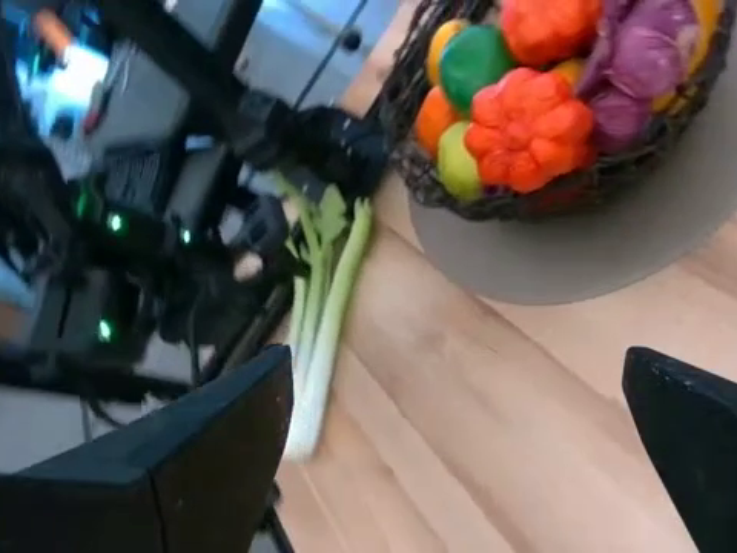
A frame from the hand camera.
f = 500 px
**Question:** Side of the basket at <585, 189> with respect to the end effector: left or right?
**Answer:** right

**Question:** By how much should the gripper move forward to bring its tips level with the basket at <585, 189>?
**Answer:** roughly 10.5 in

